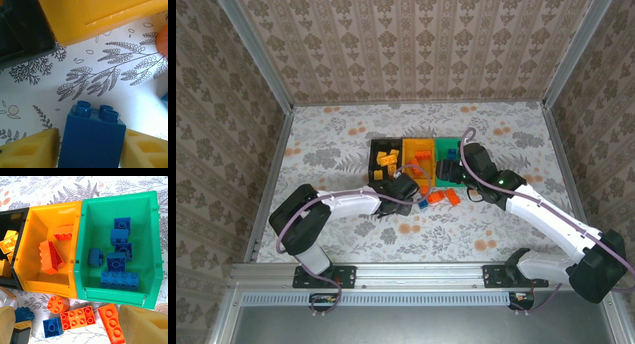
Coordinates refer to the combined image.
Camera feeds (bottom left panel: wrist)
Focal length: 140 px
gripper approach offset of the small blue brick @ [52, 328] = 113 millimetres.
jaw alignment to the small blue brick @ [52, 328] = 24 millimetres to the left, 158 millimetres down.
